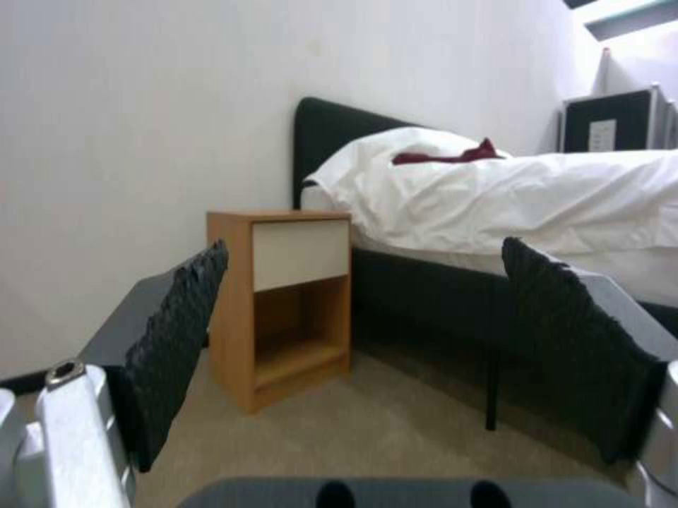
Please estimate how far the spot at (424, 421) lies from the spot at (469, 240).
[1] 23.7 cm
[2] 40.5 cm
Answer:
[2]
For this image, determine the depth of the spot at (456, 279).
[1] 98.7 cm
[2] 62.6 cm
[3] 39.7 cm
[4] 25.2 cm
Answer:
[1]
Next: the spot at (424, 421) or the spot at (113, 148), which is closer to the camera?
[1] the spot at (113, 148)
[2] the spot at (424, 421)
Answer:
[2]
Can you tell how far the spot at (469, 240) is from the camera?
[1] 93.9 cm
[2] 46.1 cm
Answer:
[1]
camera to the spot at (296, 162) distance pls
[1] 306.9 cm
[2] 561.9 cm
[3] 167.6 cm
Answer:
[3]
